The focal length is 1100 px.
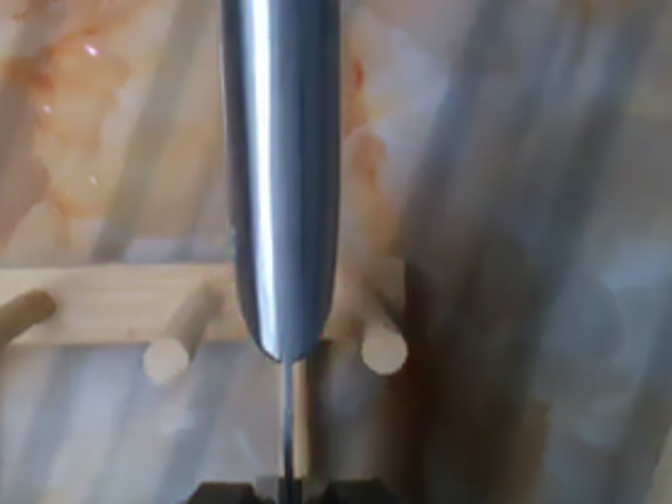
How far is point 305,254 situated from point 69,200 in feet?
0.56

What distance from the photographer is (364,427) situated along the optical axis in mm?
315

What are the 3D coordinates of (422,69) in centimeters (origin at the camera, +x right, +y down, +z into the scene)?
(2.4, -5.2, 30.9)

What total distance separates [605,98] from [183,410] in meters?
0.15

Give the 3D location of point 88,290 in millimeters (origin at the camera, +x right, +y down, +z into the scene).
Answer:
(-66, 10, 295)

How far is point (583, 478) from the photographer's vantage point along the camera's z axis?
31.9cm

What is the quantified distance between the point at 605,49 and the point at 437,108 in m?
0.05

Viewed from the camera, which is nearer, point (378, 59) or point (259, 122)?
point (259, 122)

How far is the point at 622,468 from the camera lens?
0.32 meters

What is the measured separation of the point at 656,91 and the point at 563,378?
3.37 inches

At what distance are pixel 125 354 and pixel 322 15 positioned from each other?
18.8cm

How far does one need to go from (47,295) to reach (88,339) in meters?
0.02

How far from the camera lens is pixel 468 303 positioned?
1.030ft

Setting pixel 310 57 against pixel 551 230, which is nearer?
pixel 310 57

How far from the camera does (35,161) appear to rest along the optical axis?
30.5 cm

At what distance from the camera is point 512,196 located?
312mm

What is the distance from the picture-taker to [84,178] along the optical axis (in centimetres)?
30.6

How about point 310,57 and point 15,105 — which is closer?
point 310,57

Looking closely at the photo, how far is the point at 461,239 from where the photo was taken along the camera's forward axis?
1.026 ft

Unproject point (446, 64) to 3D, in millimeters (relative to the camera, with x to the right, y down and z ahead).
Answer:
(31, -53, 309)

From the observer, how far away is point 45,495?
31.3 centimetres
